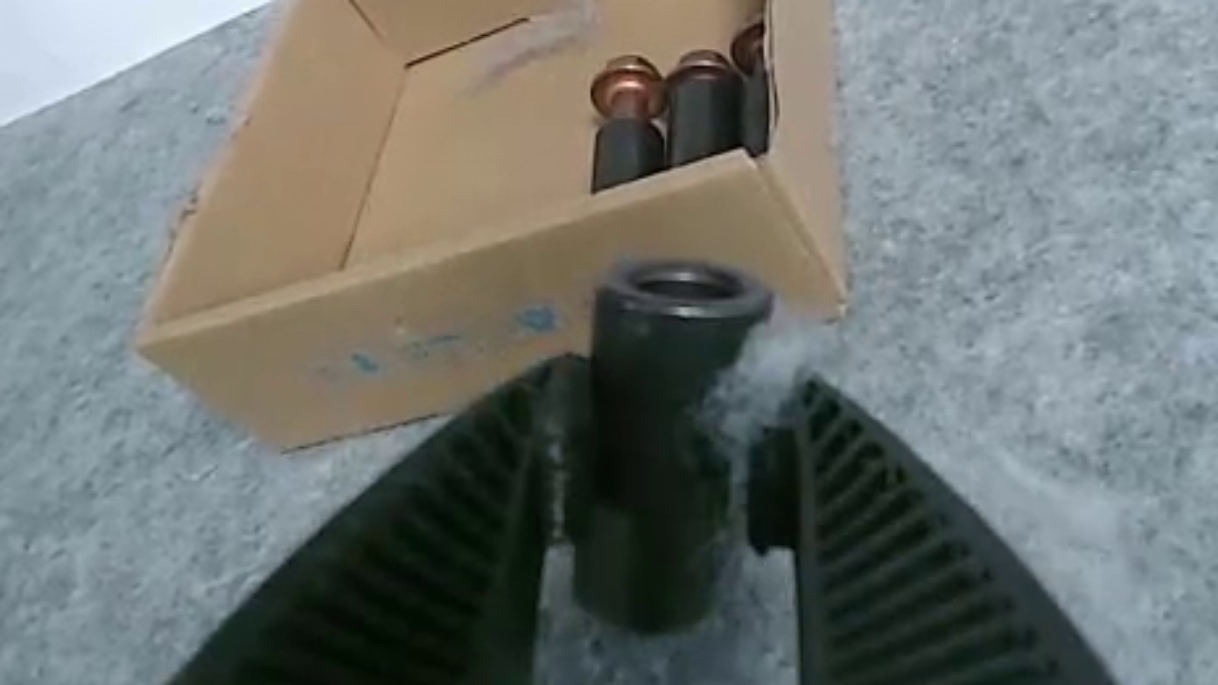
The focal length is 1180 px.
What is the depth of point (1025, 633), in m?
0.09
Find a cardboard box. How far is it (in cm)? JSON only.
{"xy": [366, 200], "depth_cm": 34.1}
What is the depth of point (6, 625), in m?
0.29
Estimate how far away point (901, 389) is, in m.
0.22
